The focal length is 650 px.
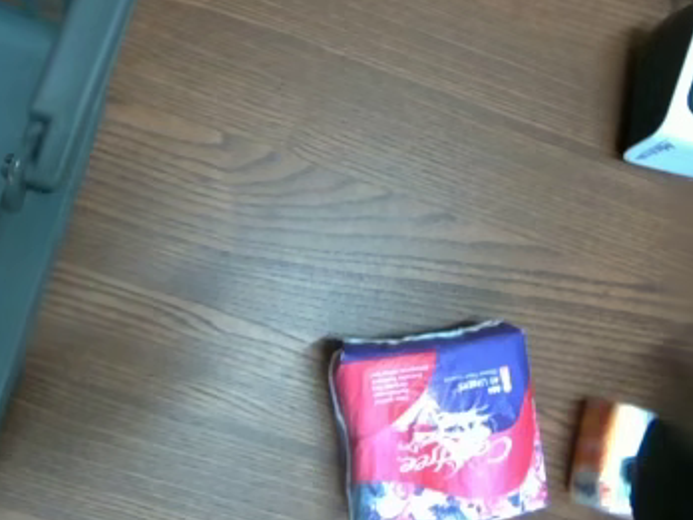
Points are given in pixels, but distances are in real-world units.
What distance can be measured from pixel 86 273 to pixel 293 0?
0.257 metres

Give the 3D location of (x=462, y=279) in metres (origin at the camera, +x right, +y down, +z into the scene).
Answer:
(0.087, 0.015, 0.505)

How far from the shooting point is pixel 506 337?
45.9 cm

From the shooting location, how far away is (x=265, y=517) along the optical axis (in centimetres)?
45.1

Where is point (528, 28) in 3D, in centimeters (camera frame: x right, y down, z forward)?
(14.9, -19.1, 53.9)

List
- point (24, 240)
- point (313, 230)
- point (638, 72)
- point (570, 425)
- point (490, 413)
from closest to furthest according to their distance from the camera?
point (24, 240)
point (490, 413)
point (313, 230)
point (570, 425)
point (638, 72)

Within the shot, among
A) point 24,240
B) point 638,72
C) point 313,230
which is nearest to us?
point 24,240

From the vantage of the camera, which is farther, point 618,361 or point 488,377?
point 618,361

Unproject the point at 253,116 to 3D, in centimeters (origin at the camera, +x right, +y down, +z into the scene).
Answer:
(-6.9, -10.6, 47.1)

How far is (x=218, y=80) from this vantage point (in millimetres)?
466

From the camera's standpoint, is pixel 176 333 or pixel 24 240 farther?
pixel 176 333

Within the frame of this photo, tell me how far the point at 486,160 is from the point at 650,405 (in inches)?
9.16

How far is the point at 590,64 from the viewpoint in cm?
55.2

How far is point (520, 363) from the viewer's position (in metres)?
0.455

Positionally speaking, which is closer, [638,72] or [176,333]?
[176,333]

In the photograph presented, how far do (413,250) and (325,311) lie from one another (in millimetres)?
82

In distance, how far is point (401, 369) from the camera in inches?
16.90

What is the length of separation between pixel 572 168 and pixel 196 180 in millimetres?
302

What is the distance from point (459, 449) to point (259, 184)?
0.225 m

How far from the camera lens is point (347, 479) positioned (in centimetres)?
43.2

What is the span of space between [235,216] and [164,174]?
0.059m

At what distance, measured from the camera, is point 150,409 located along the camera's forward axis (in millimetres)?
435

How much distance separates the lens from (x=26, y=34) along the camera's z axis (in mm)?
416
